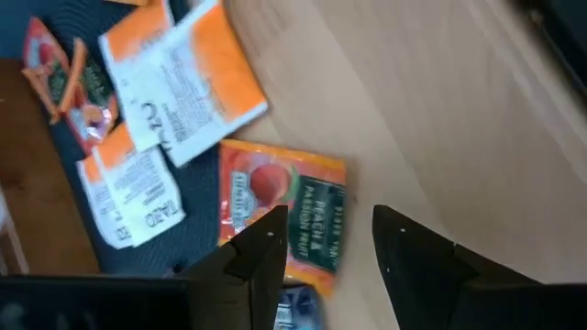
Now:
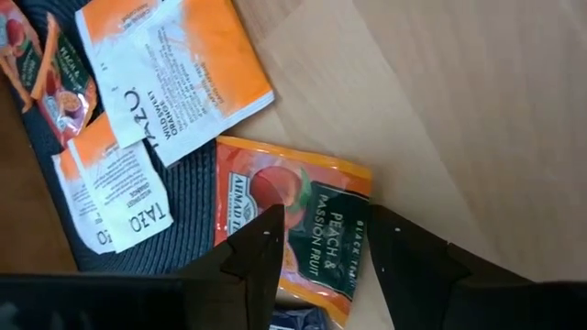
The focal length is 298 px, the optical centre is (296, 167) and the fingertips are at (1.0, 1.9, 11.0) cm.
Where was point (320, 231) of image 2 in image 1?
[307, 217]
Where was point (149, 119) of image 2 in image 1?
[164, 127]
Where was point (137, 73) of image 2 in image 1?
[153, 88]
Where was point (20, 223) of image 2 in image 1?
[48, 223]
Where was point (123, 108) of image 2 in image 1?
[140, 118]
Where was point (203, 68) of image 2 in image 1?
[208, 83]
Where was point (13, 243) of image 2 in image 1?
[42, 241]
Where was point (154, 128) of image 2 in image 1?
[168, 135]
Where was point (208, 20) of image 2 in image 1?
[212, 43]
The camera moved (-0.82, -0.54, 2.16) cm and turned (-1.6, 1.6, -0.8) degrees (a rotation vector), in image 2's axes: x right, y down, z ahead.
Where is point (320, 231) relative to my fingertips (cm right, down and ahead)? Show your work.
Match in image 1: (307, 217)
Lens distortion: small
Without the rotation = (307, 217) rotated by (1.6, -1.6, 0.8) degrees = (298, 209)
Parallax in x = 298 - 320 = -22 px
Pixels from centre = 298 - 296 = 2 px
Depth = (focal length · move right - pixels from centre · move ahead) / parallax = (298 · (-0.82) - 2 · 2.16) / (-22) = (-244.36 - 4.32) / (-22) = -248.68 / (-22) = 11.3 cm
Right of the camera = (x - centre x) · depth / focal length = (320 - 296) · 11.3 / 298 = 0.9 cm
Down from the camera = (y - centre y) · depth / focal length = (231 - 167) · 11.3 / 298 = 2.4 cm
Offset = (right, down, depth) - fingertips = (0.9, 2.4, 11.3) - (1.0, 1.9, 11.0) = (-0.1, 0.5, 0.3) cm
Would the fingertips close on that exact spot? yes
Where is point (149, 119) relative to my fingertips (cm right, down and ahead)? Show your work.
Match in image 1: (164, 127)
Lens distortion: small
Without the rotation = (164, 127) rotated by (1.6, -1.6, 0.8) degrees = (154, 116)
Parallax in x = 154 - 149 = 5 px, too small to triangulate
Estimated depth ≈ 14.5 cm
Right of the camera = (x - centre x) · depth / focal length = (149 - 296) · 14.5 / 298 = -7.2 cm
Down from the camera = (y - centre y) · depth / focal length = (119 - 167) · 14.5 / 298 = -2.3 cm
Offset = (right, down, depth) - fingertips = (-7.2, -2.3, 14.5) - (1.0, 1.9, 11.0) = (-8.2, -4.2, 3.5) cm
Would the fingertips close on that exact spot? no
